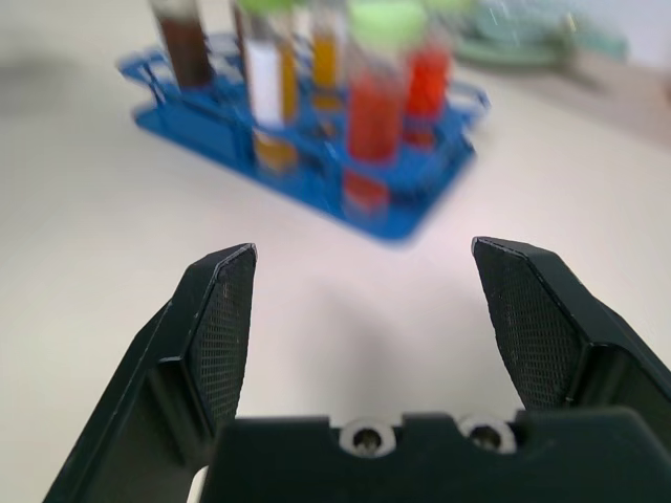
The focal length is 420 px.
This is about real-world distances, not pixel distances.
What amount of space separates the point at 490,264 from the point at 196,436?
0.07 meters

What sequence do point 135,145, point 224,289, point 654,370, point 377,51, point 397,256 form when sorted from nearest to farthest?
point 654,370, point 224,289, point 377,51, point 397,256, point 135,145

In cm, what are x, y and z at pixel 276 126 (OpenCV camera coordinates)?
(-3.3, -7.3, 24.3)

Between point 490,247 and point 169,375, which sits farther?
point 490,247

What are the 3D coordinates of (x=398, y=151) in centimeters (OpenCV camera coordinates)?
(3.6, -5.5, 22.9)

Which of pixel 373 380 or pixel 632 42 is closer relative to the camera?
pixel 373 380

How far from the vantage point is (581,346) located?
0.06 meters

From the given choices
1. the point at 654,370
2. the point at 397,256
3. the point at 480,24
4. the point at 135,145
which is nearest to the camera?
the point at 654,370

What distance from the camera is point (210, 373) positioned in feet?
0.23

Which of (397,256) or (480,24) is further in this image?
(480,24)

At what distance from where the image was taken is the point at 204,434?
0.220 ft

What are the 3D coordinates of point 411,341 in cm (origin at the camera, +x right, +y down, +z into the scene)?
(3.6, 4.2, 19.2)

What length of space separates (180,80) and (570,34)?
0.39 metres

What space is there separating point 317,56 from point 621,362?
0.25 meters

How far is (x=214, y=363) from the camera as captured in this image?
0.231ft

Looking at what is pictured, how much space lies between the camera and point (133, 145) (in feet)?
0.98

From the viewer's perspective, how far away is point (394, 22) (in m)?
0.17

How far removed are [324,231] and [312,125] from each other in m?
0.07

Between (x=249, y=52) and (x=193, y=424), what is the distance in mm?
202

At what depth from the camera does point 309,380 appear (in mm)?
177

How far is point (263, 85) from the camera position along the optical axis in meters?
0.23

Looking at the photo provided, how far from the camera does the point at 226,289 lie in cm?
8.0

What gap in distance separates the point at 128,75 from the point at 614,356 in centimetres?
32.6
